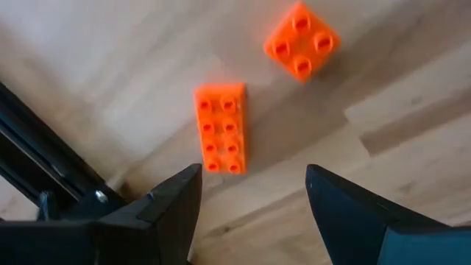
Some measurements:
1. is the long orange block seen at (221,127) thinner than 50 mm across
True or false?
True.
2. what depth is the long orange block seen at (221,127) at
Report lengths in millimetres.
168 mm.
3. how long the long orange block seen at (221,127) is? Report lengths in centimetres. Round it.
7 cm.
